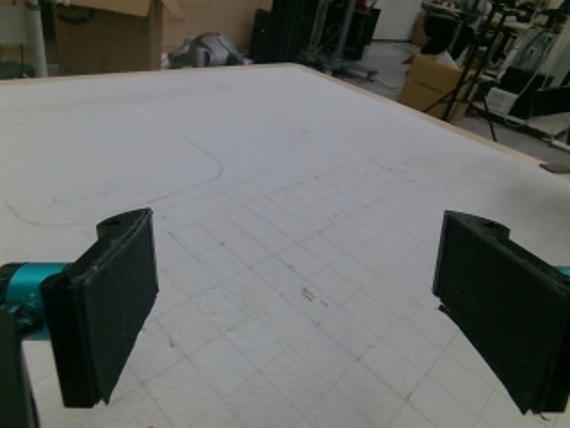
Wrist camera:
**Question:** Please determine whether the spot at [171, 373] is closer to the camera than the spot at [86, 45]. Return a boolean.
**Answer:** True

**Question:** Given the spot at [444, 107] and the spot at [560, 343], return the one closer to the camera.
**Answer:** spot at [560, 343]

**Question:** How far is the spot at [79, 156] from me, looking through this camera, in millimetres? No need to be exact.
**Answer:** 265

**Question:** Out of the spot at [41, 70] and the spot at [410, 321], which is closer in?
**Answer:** spot at [410, 321]

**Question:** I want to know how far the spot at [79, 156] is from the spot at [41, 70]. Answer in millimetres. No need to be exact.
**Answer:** 1816

